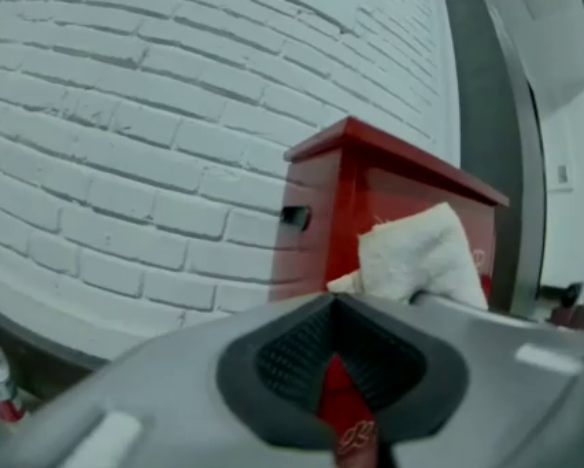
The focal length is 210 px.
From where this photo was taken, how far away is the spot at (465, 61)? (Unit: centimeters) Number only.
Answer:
42.2
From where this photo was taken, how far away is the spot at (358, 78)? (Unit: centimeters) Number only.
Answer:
39.2
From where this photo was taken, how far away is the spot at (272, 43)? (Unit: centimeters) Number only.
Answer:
31.9
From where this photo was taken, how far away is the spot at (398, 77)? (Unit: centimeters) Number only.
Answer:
42.8
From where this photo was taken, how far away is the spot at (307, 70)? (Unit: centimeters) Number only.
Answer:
35.3
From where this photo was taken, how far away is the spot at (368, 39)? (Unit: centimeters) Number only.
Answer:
38.1
